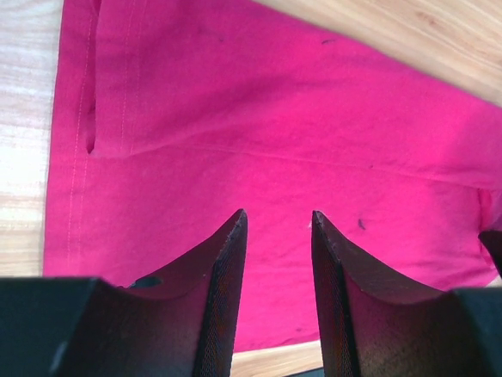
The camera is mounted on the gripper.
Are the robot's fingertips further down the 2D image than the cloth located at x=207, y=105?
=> Yes.
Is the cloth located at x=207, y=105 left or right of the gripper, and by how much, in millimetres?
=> Left: 50 millimetres.
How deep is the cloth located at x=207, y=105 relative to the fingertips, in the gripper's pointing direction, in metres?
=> 0.104 metres.
